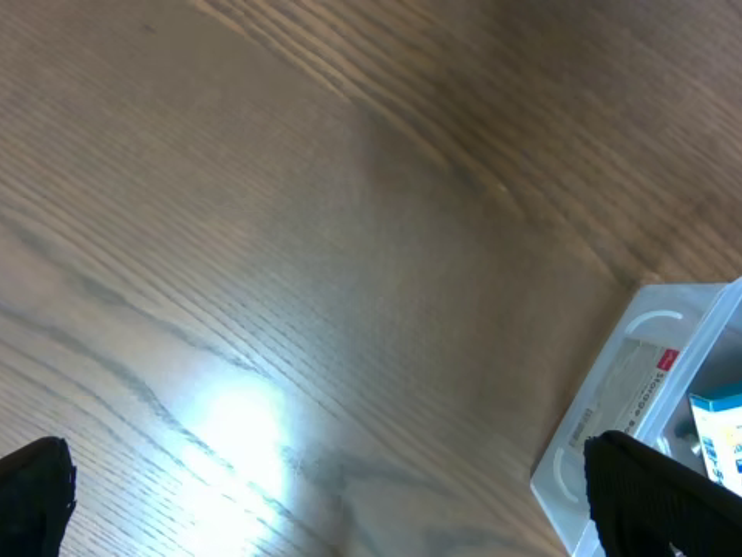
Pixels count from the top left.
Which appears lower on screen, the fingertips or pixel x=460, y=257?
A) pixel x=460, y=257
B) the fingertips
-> B)
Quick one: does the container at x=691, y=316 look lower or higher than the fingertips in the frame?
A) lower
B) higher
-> B)
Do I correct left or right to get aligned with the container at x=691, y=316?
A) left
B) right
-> B)
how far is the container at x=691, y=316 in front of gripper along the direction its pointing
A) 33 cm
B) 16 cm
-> B)
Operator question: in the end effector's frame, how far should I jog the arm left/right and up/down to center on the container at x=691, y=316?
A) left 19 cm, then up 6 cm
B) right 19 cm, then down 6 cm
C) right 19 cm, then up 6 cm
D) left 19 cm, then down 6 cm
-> B)
